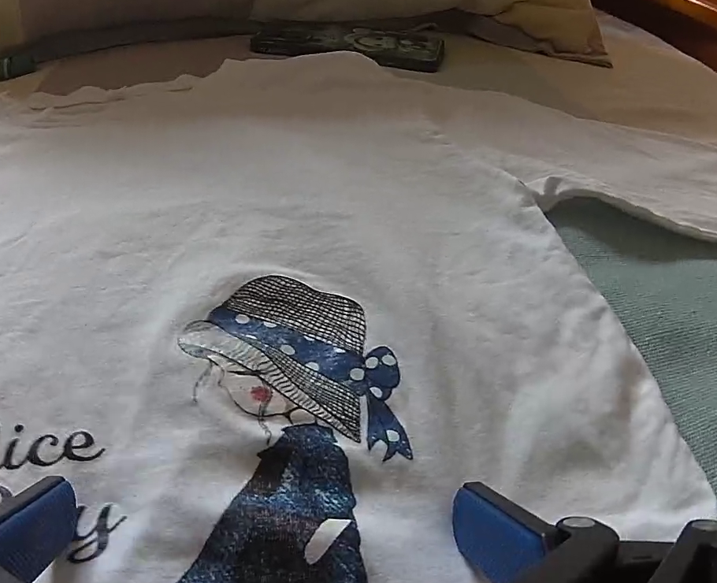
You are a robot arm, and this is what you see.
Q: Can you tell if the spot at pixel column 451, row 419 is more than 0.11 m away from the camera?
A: Yes.
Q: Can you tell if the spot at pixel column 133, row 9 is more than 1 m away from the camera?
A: No.
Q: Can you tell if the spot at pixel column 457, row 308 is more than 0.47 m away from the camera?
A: No.
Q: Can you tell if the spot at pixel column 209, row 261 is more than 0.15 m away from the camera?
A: Yes.
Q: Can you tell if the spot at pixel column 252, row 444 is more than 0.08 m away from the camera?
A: Yes.
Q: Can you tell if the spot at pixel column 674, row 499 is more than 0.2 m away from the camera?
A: No.
